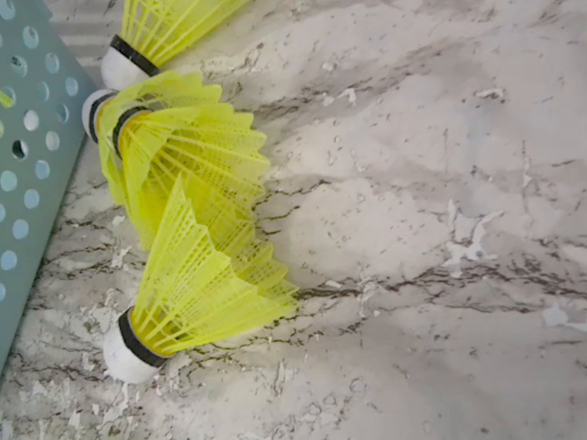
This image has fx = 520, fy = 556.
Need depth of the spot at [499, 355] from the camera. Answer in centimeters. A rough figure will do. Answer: Depth: 19 centimeters.
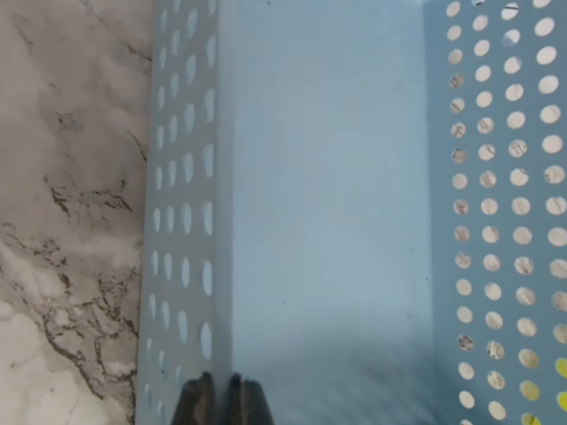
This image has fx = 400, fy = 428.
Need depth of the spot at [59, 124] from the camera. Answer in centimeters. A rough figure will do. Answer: Depth: 14 centimeters.
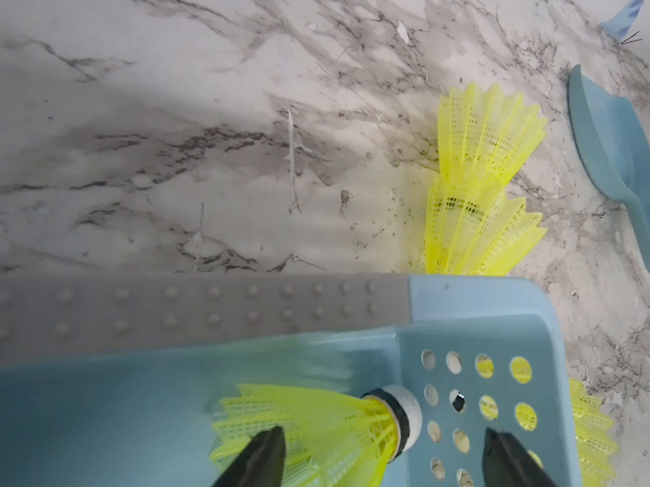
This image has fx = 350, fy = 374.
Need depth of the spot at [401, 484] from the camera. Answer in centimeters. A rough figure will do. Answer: Depth: 16 centimeters.
